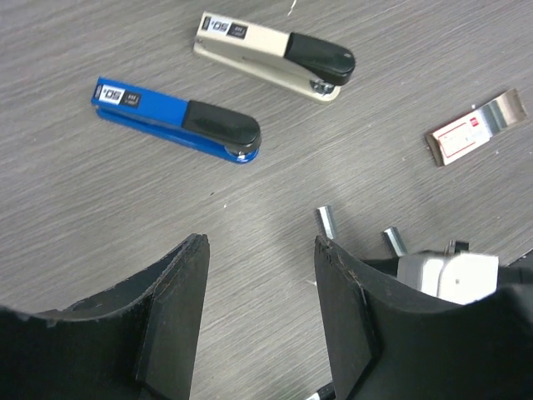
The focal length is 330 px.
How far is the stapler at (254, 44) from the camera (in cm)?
29.5
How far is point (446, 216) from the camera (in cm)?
37.3
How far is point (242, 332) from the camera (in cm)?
32.4
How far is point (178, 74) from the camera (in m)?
0.315
